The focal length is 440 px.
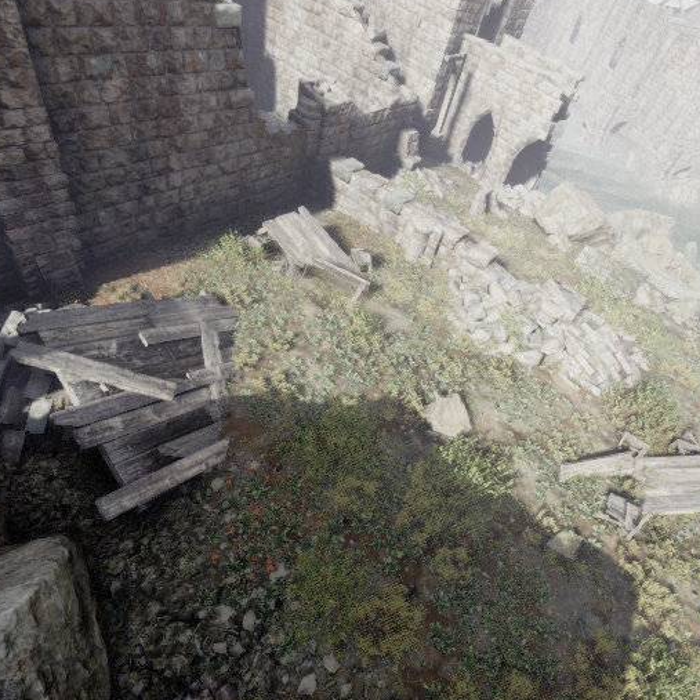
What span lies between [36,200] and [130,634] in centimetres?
843

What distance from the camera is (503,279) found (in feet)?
43.7

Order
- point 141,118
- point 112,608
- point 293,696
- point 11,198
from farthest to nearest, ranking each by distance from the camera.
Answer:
point 141,118, point 11,198, point 112,608, point 293,696

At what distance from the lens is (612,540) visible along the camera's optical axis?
27.6 ft

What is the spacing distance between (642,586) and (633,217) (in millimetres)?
25161

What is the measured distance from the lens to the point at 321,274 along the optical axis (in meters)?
13.3

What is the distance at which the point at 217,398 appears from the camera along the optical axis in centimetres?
944

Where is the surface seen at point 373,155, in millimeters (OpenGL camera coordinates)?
(1041, 8168, -18169)

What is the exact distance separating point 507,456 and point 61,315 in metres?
9.23

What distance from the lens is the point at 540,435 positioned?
9915 mm

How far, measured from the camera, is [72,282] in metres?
11.2

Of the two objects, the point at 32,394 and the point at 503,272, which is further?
the point at 503,272

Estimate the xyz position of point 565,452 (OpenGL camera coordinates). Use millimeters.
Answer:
(4866, -2280, -9673)

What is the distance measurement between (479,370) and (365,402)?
3.28 meters

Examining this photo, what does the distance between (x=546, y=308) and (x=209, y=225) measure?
10436 mm

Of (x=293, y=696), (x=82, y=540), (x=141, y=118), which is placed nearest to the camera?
(x=293, y=696)

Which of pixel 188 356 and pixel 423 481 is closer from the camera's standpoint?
pixel 423 481

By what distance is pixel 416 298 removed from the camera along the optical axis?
43.0 ft

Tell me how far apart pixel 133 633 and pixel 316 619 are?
2.55 metres

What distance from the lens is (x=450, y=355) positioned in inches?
454

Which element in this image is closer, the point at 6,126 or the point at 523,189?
the point at 6,126

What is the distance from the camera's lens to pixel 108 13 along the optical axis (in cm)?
873

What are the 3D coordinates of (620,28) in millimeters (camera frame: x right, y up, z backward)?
(26989, 32048, -40996)
